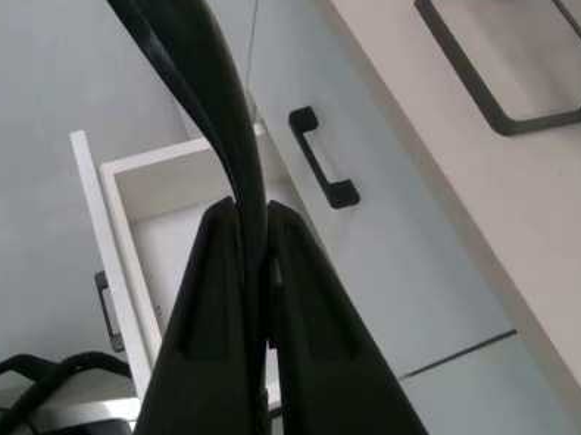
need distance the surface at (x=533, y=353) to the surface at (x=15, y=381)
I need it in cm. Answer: 76.0 cm.
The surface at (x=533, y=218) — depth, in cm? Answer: 26.5 cm.
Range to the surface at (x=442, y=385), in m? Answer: 0.361 m.
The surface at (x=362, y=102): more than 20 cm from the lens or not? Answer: Yes.
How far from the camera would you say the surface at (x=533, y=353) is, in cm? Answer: 24.5 cm.
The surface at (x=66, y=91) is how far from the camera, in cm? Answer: 121.5 cm.
